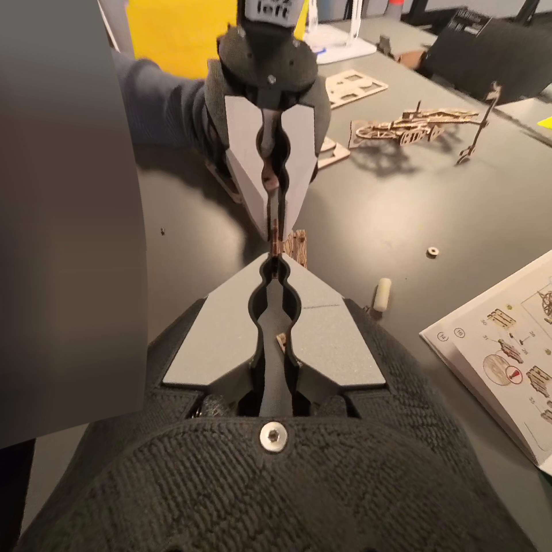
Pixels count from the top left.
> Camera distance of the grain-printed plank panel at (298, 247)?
approximately 0.159 m
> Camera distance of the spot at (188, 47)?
approximately 0.370 m
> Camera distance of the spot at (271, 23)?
approximately 0.171 m
